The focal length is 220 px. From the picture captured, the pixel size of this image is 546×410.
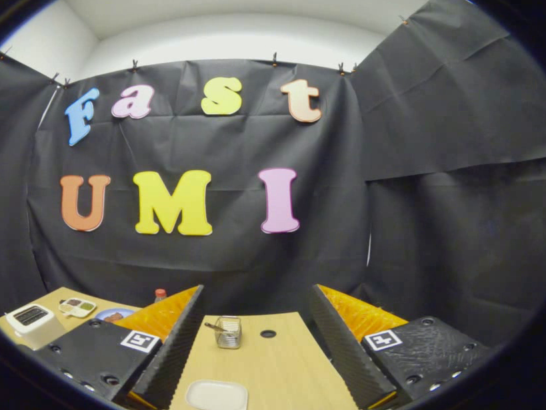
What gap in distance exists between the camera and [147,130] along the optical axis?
0.821 metres

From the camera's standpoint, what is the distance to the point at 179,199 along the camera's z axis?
2.800 ft

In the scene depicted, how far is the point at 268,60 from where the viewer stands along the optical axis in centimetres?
90.9

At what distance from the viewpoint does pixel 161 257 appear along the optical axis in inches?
32.33

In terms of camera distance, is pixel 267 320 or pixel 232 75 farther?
pixel 232 75

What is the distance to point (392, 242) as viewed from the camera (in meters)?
0.779

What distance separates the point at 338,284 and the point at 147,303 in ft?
3.022

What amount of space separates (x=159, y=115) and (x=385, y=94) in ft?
3.445

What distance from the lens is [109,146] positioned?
2.577 ft

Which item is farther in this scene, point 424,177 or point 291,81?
point 291,81

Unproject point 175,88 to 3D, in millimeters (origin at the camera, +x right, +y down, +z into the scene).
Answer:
(-484, -664, 837)

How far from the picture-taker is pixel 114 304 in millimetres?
641

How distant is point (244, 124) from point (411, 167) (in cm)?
74.3

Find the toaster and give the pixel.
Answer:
(31, 317)

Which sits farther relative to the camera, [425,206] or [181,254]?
[181,254]

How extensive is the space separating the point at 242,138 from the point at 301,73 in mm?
555

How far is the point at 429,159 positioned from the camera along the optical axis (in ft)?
1.854

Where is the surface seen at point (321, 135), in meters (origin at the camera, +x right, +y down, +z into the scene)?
(0.231, -0.369, 0.936)
